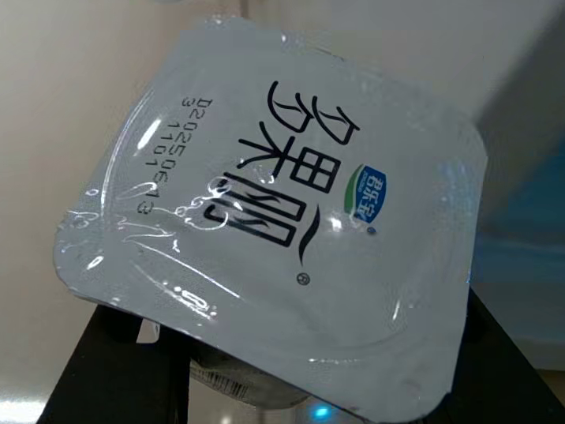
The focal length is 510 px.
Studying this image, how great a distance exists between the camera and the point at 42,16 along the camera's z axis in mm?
459

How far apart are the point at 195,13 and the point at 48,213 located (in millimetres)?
290

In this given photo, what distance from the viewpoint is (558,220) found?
0.368 meters

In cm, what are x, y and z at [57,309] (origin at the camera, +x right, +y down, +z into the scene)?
(-12.9, 5.6, 28.1)

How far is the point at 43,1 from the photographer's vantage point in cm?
47.3

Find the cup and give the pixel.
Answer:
(271, 222)

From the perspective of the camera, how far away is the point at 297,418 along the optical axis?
0.277 metres

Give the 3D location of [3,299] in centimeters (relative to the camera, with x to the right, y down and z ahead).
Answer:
(-15.9, 5.0, 27.6)

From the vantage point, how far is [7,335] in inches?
10.39

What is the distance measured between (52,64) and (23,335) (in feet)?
0.820

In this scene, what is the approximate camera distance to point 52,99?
1.280 ft

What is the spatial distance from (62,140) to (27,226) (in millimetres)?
83

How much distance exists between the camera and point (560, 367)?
1.032 feet

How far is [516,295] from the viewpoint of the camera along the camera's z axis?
312 mm

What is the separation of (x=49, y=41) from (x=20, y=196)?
0.607 ft
